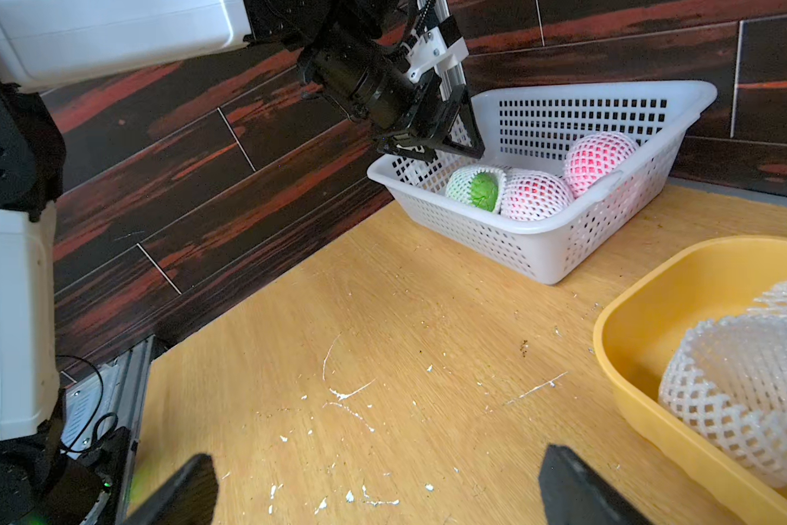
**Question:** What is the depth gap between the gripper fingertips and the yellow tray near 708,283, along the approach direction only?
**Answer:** 18.5 cm

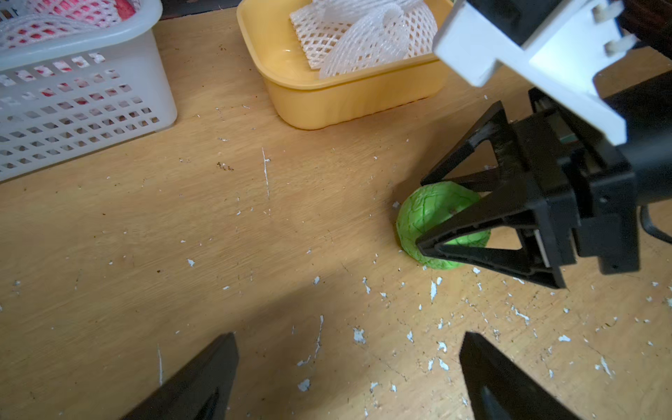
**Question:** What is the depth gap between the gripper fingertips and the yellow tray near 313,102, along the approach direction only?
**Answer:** 18.8 cm

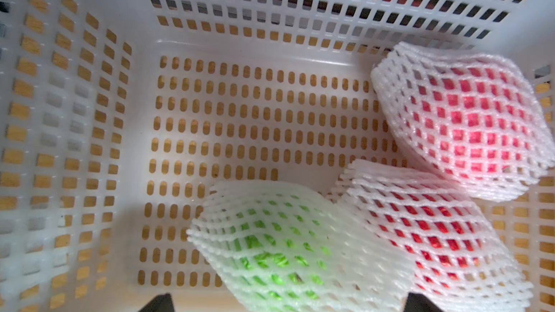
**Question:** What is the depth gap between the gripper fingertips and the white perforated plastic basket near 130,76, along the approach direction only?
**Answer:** 13.0 cm

